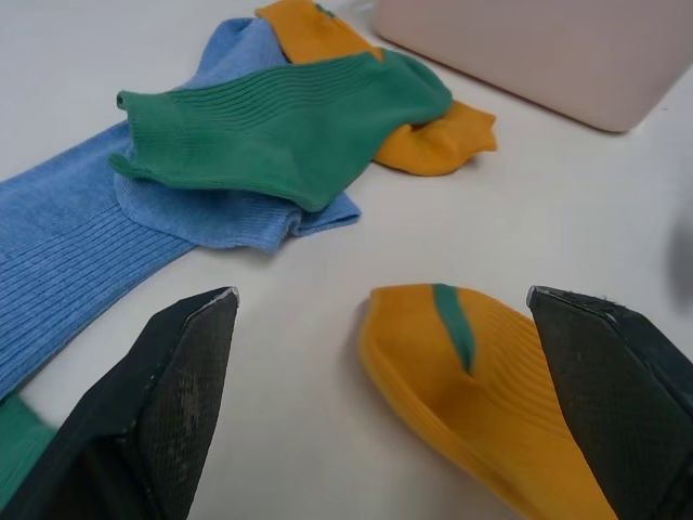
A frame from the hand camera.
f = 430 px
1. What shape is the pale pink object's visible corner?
Rounded
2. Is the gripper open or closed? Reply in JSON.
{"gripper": "open"}
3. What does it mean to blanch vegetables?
Boil briefly, then cool in ice water
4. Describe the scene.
Blue, green and yellow socks lie on a white surface, some of them piled on top of each other. Two black gripper fingers reach in from the bottom corners, and part of a pale pinkish object with a rounded corner shows at the top right.
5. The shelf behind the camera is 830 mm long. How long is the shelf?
The shelf is 830 mm long.
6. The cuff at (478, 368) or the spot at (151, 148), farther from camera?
the spot at (151, 148)
